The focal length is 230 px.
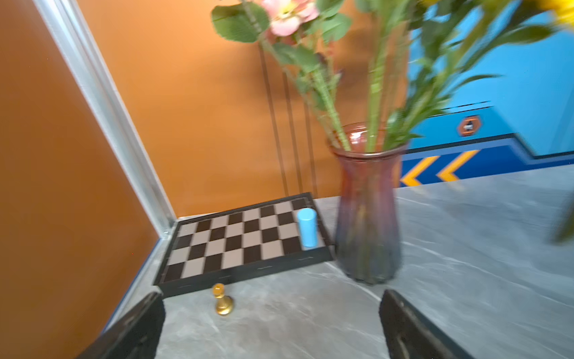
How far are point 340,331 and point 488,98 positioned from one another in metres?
0.510

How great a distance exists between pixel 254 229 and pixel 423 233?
0.316 meters

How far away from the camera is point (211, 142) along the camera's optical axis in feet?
1.690

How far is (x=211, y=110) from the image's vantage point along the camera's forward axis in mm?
482

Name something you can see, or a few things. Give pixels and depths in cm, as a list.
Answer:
- chessboard (237, 243): 43.2 cm
- blue cylinder (306, 226): 37.8 cm
- gold pawn (223, 300): 35.7 cm

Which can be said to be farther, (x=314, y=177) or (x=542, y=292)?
(x=314, y=177)

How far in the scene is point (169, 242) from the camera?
465mm

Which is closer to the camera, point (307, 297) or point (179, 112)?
point (307, 297)

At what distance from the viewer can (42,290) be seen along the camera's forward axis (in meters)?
0.302

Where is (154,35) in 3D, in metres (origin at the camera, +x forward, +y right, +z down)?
(0.410, -0.252, -0.256)

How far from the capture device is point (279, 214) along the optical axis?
0.482 metres

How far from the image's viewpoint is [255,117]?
0.497 meters

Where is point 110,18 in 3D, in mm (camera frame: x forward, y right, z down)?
(393, -325, -279)

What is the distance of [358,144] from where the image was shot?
302mm

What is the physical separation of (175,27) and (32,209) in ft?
1.178

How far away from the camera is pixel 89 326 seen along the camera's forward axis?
35.4cm

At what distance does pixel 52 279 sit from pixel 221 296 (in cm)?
24.8

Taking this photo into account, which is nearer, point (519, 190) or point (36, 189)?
point (36, 189)
